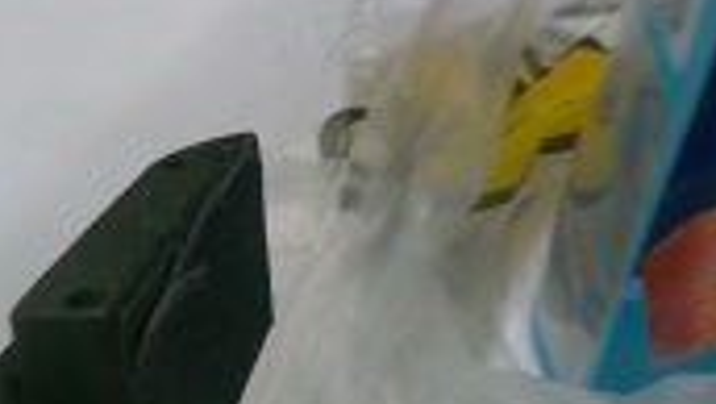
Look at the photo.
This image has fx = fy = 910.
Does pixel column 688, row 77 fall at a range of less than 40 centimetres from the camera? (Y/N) Y
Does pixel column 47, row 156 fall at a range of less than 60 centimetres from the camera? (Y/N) Y
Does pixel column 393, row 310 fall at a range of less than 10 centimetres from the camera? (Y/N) N
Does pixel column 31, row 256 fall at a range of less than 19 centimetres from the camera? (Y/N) N
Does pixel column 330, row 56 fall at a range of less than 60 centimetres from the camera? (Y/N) Y
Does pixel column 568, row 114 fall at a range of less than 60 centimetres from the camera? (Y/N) Y
